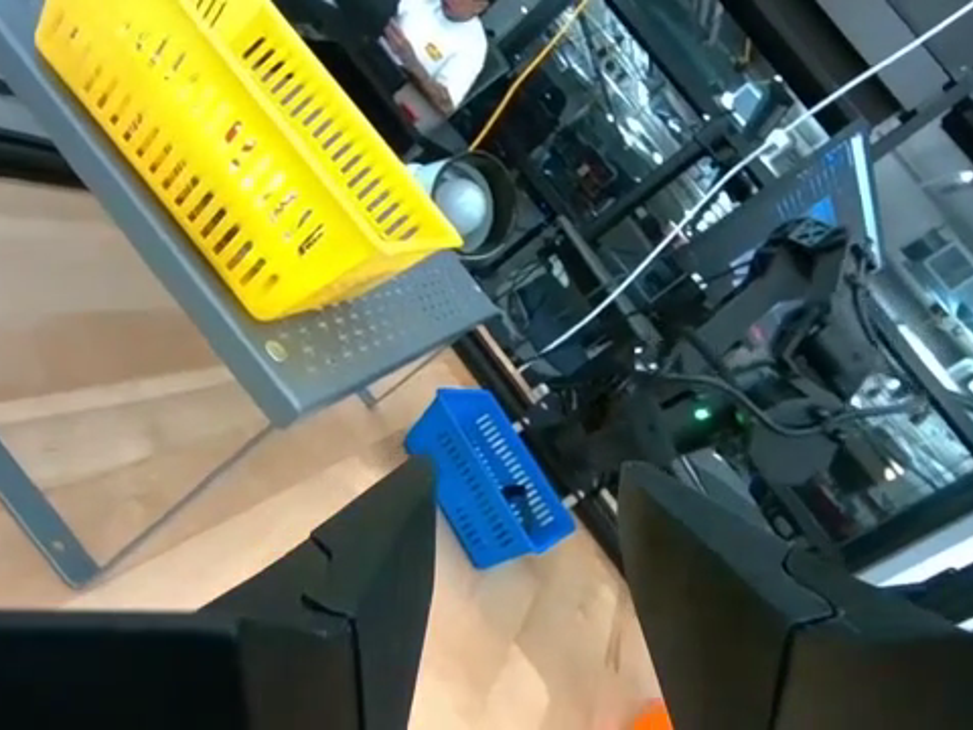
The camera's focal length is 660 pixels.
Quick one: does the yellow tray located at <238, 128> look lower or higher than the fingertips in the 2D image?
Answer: higher
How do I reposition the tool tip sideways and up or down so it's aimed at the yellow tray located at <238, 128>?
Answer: left 3.2 inches / up 2.2 inches
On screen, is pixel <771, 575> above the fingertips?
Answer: no
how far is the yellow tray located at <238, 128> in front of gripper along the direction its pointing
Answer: 4.9 inches
